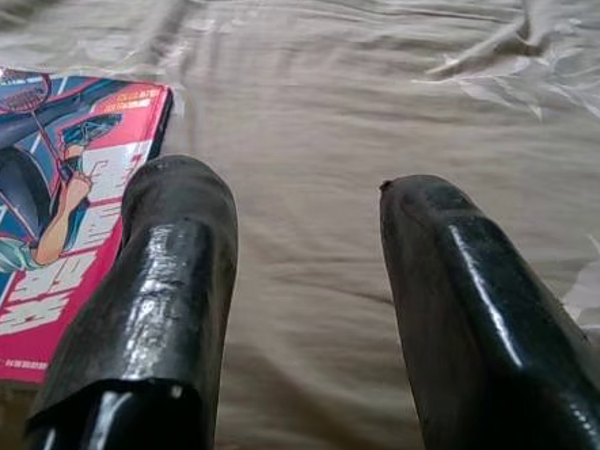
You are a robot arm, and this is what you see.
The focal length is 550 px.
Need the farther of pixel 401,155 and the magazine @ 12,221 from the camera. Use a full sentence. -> From the camera's viewpoint, the farther of pixel 401,155 and the magazine @ 12,221 is pixel 401,155.
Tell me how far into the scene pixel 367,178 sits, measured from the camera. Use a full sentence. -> The z-distance from the camera to pixel 367,178 is 36.7 centimetres.
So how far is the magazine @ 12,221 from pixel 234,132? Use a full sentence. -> distance from the magazine @ 12,221 to pixel 234,132 is roughly 15.1 centimetres
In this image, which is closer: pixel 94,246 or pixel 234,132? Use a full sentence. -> Looking at pixel 94,246 and pixel 234,132, what sits nearer the lens is pixel 94,246.
